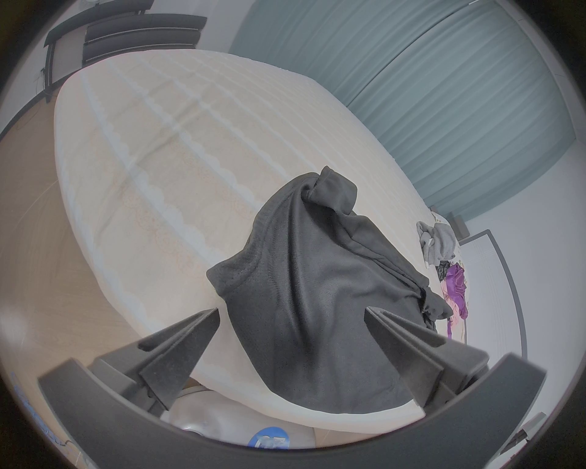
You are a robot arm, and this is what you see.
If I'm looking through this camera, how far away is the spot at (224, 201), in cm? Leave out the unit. 15.4
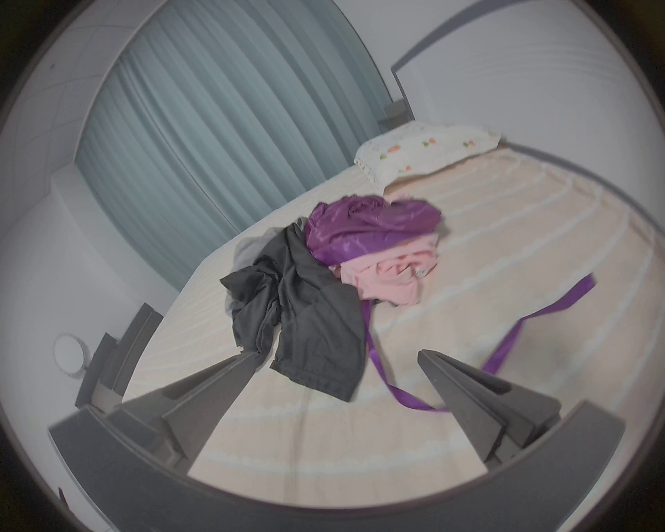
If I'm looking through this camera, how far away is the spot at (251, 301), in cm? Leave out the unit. 35.0
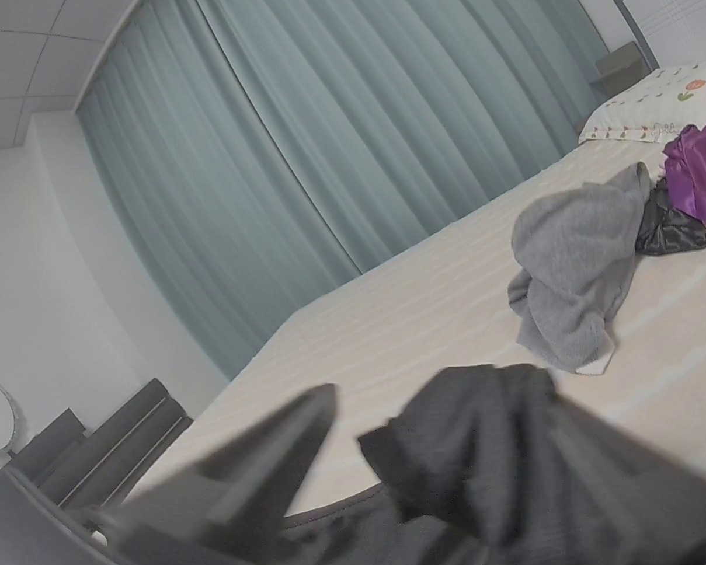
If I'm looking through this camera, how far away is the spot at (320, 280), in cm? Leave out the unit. 180.0
